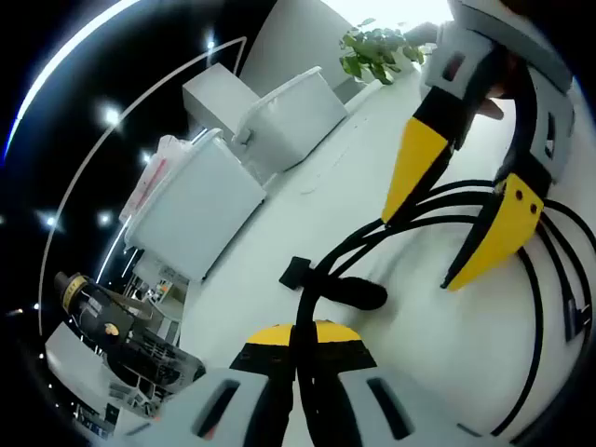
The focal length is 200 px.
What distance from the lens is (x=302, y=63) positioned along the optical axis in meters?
2.32

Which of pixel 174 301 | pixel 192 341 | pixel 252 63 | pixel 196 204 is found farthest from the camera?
pixel 252 63

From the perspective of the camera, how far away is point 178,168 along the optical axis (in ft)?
1.41

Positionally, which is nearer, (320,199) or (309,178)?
(320,199)

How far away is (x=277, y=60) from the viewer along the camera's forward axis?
8.117 feet

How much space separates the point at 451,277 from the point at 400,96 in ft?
1.74

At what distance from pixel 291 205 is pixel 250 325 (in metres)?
0.24

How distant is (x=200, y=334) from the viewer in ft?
0.93

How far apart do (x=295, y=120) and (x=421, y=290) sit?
2.009 ft

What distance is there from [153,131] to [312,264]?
4160 millimetres

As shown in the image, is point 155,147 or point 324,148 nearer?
point 324,148

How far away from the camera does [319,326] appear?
0.305ft

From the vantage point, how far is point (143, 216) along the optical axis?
1.293 ft

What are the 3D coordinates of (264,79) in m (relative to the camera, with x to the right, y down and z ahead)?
(-0.809, -2.922, 3.033)

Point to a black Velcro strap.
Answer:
[296,272]

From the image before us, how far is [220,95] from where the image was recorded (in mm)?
2206

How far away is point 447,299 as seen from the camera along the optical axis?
0.08 meters

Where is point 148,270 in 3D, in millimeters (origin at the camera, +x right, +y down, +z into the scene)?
(-4945, 1380, 4647)
